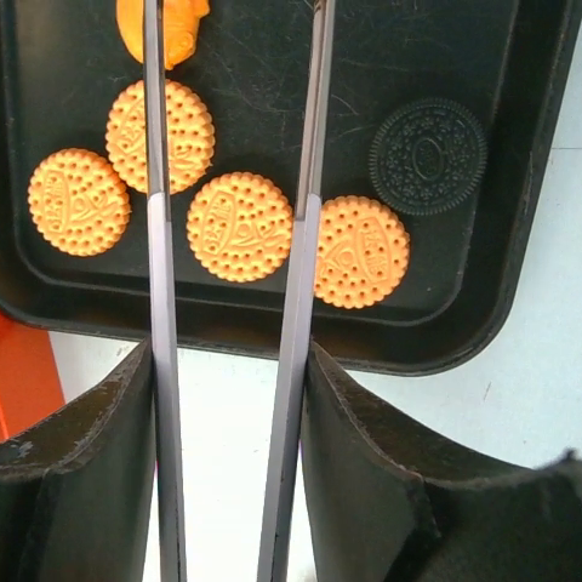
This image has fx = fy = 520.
Should the hand be moved left or right to match up with the orange box at (3, 346)? Answer in a sentence.
Answer:
From the hand's current position, the orange box at (3, 346) is to the left.
Tell me whether the dark round cookie at (427, 155) is left or right of the end effector. Answer in a sentence.
Answer:
With respect to the fingers, the dark round cookie at (427, 155) is located on the right.
From the tips of the fingers, how far is it to the black tray at (33, 73)? Roughly is fine. Answer in a sentence.
Answer:
Right now, the black tray at (33, 73) is 167 millimeters from the gripper tips.
Measured only along the gripper's pointing direction, how far away from the fingertips is the orange box at (3, 346)? Roughly is fine. Answer in a sentence.
Answer:
Depth-wise, along the approach, the orange box at (3, 346) lies in front of the fingers by 49 millimeters.
Checking: how far is the dark round cookie at (427, 155) from my camera right now? Roughly is fine. Answer in a sentence.
Answer:
The dark round cookie at (427, 155) has a depth from the camera of 203 millimeters.
